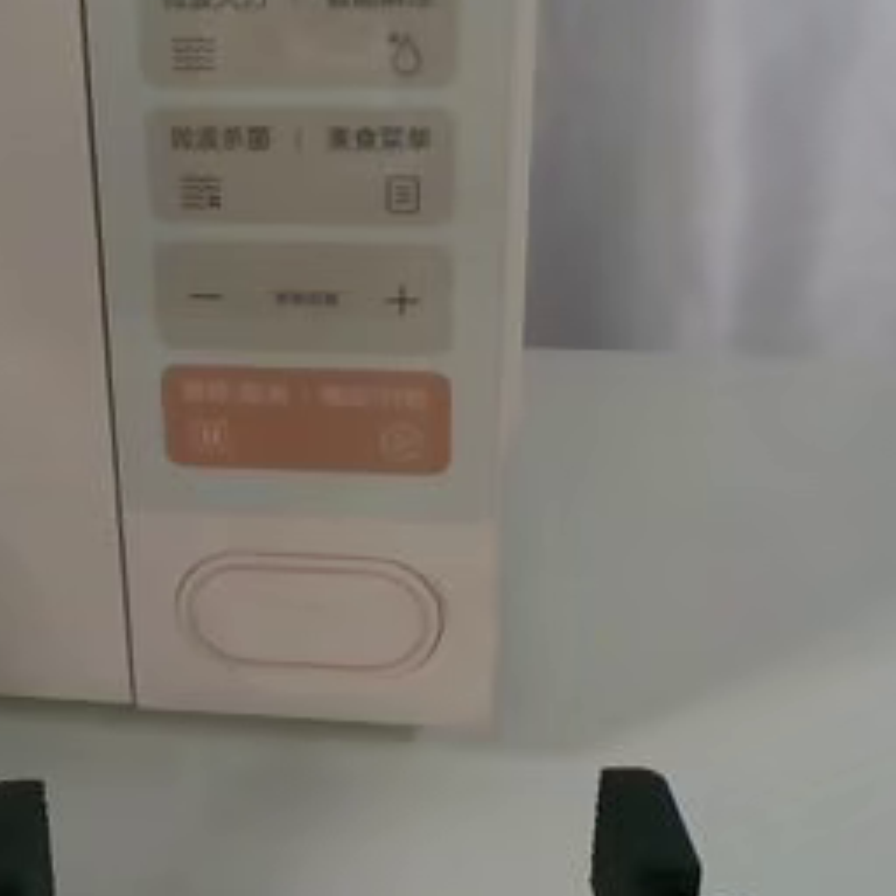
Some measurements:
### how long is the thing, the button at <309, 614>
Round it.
0.06 metres.

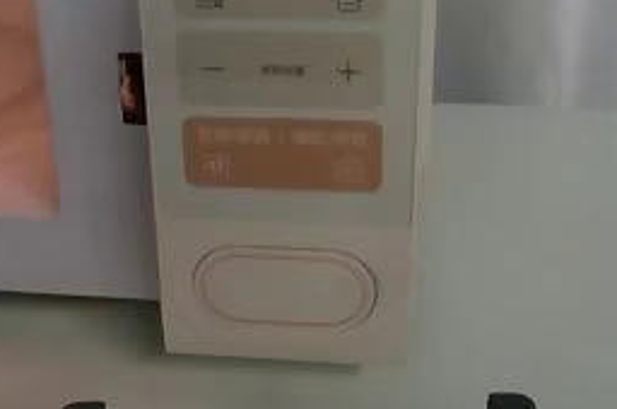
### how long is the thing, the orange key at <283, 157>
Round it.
0.06 metres.

